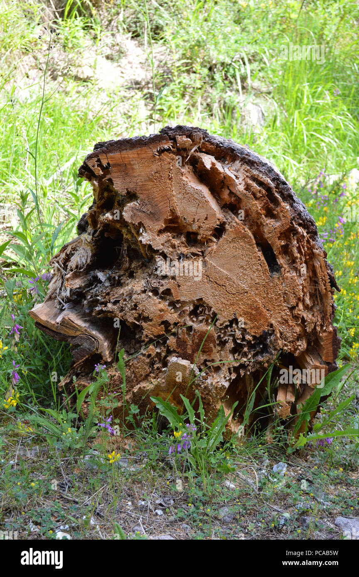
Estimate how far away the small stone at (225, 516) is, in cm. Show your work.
Edges: (219, 508), (230, 521)
True size ~ 7.3 cm
Size in the image = sqrt((230 - 219)**2 + (521 - 508)**2) = 17 px
Focal length ~ 460 px
Distance from the camera = focal length * true size / size in the image = 460 * 7.3 / 17 = 197.5 cm
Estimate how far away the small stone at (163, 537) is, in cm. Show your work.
Edges: (152, 537), (174, 537)
True size ~ 9.4 cm
Size in the image = 174 - 152 = 22 px
Distance from the camera = focal length * true size / size in the image = 460 * 9.4 / 22 = 196.5 cm
